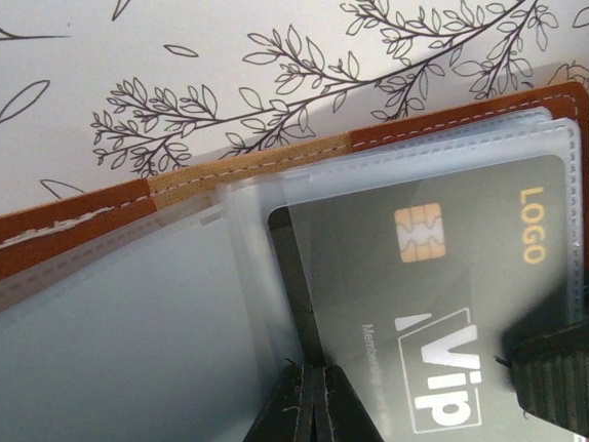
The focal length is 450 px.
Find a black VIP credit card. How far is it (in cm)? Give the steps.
Position in the image: (424, 260)
Edge pixels: (295, 322), (566, 314)
Size in pixels = sqrt((566 - 295)^2 + (322 - 314)^2) = 271 px
Actual size: about 5.5 cm
Distance from the camera = focal length * actual size / size in pixels = 450 * 5.5 / 271 = 9.1 cm
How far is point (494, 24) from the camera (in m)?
0.095
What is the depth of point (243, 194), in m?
0.082
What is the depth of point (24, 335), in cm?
7.3
